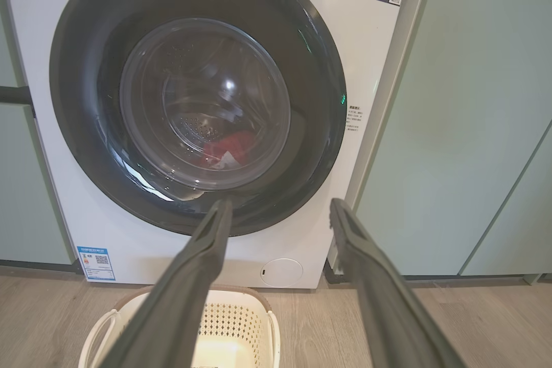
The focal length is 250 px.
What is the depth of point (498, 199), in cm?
63.5
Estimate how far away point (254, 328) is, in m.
0.525
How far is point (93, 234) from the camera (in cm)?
54.6
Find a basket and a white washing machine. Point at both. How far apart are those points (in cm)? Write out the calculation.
Basket: pixel (238, 341), depth ≈ 55.5 cm
White washing machine: pixel (204, 95), depth ≈ 45.0 cm
Offset in the image plane ≈ 51.6 cm
Depth offset = 55.5 - 45.0 = 10.5 cm
Total distance = √(offset in the image plane² + depth offset²) = √(51.6² + 10.5²) = 52.7 cm
